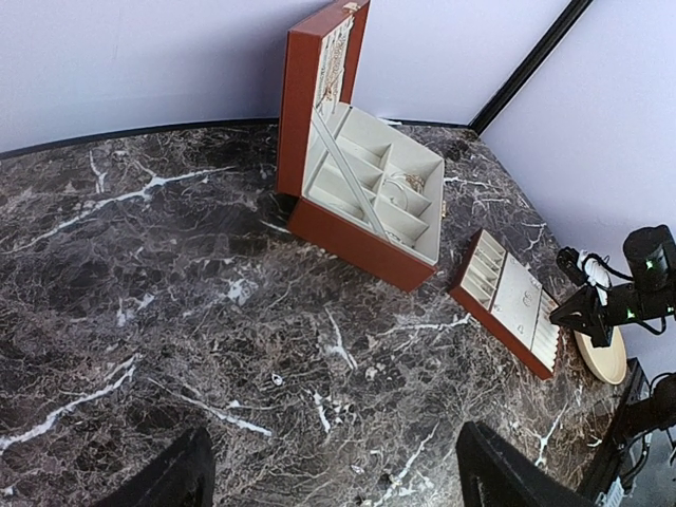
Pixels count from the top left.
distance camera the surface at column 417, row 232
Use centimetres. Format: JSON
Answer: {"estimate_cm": 47.0}
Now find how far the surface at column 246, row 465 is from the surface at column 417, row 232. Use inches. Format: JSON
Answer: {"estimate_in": 13.6}
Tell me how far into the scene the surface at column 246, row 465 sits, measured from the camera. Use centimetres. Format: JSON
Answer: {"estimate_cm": 26.6}
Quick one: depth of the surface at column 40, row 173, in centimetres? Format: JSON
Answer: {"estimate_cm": 31.7}
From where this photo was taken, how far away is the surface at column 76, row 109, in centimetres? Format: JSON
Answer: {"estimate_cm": 34.2}
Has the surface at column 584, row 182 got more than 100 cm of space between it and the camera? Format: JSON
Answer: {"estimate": false}
